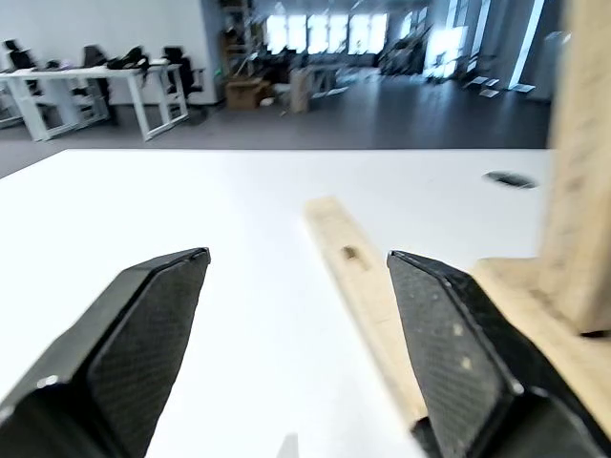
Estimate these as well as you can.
**Question:** I'm trying to tell which is farther from the camera, the spot at pixel <251, 358> or the spot at pixel <172, 236>.
**Answer:** The spot at pixel <172, 236>.

**Question:** Which has more distance from the camera: the spot at pixel <312, 325> or the spot at pixel <440, 331>?
**Answer:** The spot at pixel <312, 325>.

**Question:** Depth check: is the spot at pixel <257, 431> in front of the spot at pixel <177, 206> from the camera's point of view?
**Answer:** Yes.

